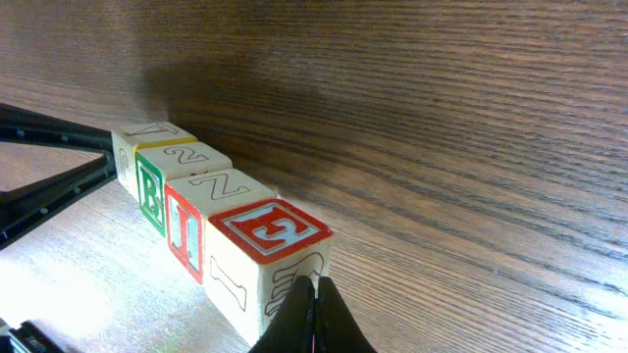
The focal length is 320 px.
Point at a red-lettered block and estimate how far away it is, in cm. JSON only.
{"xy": [269, 243], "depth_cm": 9.4}
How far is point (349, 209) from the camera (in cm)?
13.5
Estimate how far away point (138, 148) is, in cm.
13.9
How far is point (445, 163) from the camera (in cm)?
11.1
